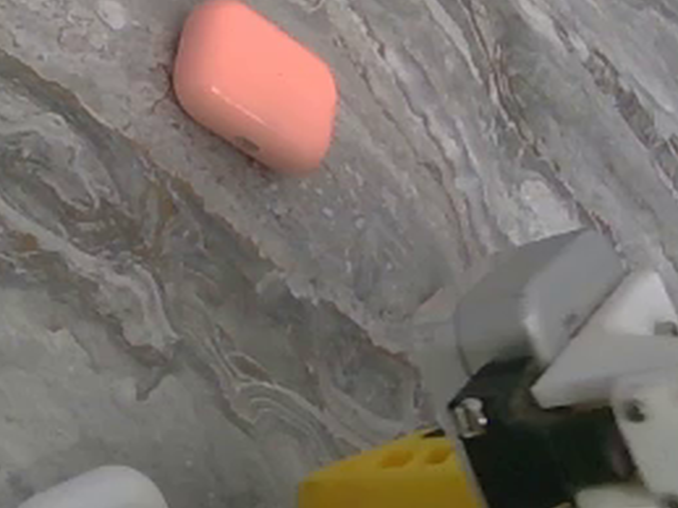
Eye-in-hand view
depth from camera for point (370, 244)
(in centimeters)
Approximately 36.5 cm
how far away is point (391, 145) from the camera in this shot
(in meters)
Approximately 0.390 m
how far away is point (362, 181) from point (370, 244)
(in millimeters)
Approximately 24 mm
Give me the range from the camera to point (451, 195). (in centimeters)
Approximately 41.0 cm
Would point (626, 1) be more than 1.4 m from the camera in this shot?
No
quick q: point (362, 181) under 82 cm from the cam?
Yes
